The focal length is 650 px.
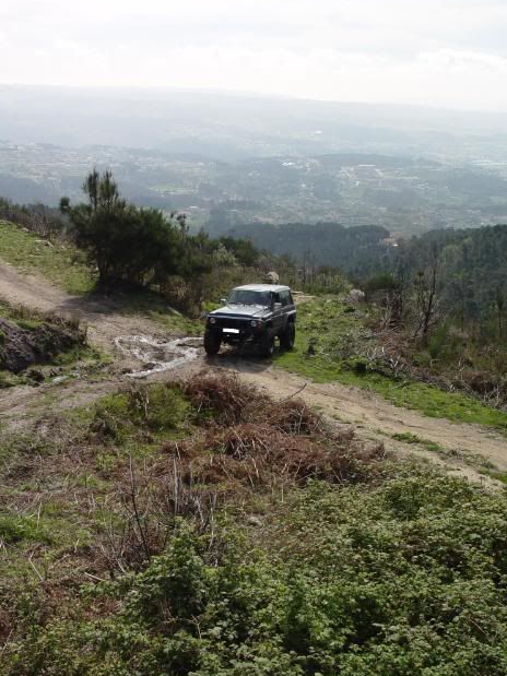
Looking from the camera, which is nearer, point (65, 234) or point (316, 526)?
point (316, 526)

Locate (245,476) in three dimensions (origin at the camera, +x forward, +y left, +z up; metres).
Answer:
(9.91, 0.12, -2.11)

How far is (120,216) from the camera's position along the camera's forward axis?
72.4 ft

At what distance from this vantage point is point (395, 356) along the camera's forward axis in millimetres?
18548

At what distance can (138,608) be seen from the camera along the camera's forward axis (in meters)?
5.69

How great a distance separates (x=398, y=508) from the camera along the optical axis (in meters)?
8.52

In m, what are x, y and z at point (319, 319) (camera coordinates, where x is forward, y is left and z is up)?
(24.34, -2.47, 0.69)

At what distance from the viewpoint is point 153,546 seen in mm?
7119

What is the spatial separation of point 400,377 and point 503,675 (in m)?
12.4

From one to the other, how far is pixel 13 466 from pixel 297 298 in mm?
21437

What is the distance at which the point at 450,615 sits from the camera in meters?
6.03

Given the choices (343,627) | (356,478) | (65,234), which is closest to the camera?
(343,627)

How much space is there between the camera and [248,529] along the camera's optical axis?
8.05m

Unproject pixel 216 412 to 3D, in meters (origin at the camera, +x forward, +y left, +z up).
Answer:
(12.62, 0.71, -1.44)

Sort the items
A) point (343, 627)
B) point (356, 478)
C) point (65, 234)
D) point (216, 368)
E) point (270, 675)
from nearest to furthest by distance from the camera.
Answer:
point (270, 675) → point (343, 627) → point (356, 478) → point (216, 368) → point (65, 234)

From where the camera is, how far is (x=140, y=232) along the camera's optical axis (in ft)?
72.9

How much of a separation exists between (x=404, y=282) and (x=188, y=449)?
24888mm

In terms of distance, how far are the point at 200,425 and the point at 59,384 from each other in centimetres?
311

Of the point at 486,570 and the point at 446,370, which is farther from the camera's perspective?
the point at 446,370

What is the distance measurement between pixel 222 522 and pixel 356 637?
2240mm

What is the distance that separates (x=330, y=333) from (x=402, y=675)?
56.6ft

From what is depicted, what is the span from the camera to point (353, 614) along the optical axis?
233 inches

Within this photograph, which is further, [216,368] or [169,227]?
[169,227]
